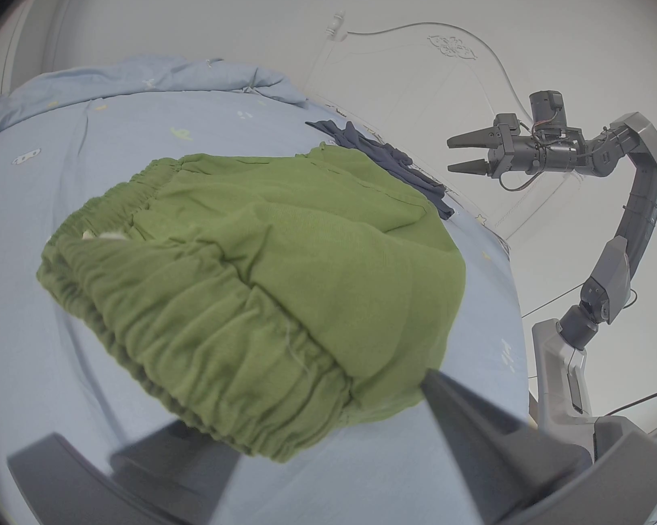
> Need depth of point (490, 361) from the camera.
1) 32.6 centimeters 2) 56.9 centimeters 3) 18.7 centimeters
3) 18.7 centimeters
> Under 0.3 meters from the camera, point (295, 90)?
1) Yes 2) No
2) No
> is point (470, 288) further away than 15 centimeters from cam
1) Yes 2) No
1) Yes
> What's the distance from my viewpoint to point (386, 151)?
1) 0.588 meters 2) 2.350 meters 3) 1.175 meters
1) 0.588 meters
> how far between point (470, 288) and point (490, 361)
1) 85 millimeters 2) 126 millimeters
2) 126 millimeters
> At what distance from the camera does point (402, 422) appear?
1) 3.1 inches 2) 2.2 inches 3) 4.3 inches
3) 4.3 inches
